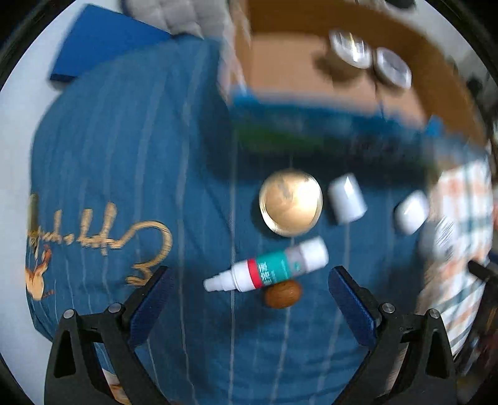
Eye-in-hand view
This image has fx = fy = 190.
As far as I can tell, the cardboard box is 22.2 cm from the camera.
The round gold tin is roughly 6.5 cm across.
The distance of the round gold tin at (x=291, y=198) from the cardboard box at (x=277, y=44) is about 25.7 cm.
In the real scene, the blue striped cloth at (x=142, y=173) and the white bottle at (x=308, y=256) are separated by 22.1 cm, point to point.
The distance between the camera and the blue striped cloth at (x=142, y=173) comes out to 21.6 cm.
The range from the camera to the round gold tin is 19.0 cm.
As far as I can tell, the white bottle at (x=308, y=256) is 17.8 cm from the camera.
